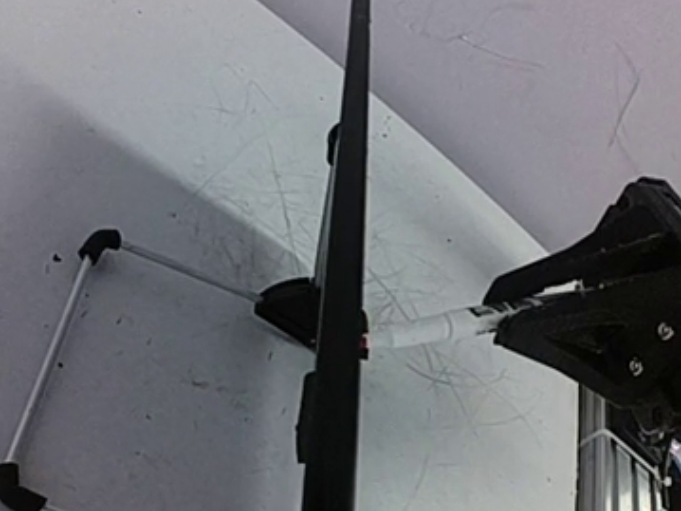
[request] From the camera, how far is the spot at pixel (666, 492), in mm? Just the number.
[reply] 514
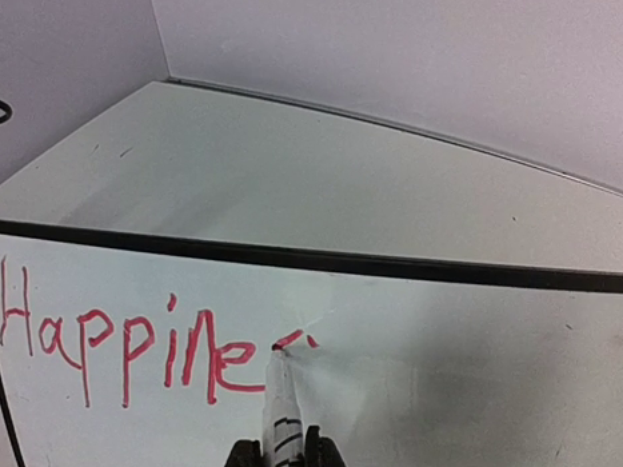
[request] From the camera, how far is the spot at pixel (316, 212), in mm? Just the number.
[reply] 461
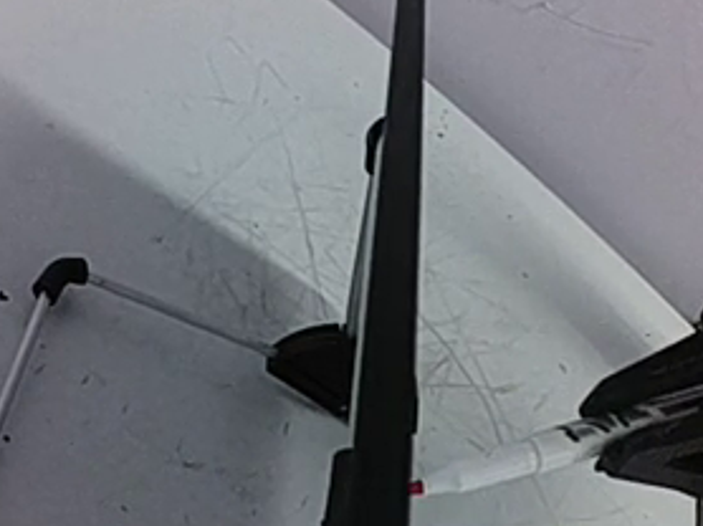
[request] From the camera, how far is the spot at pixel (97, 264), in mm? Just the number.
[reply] 354
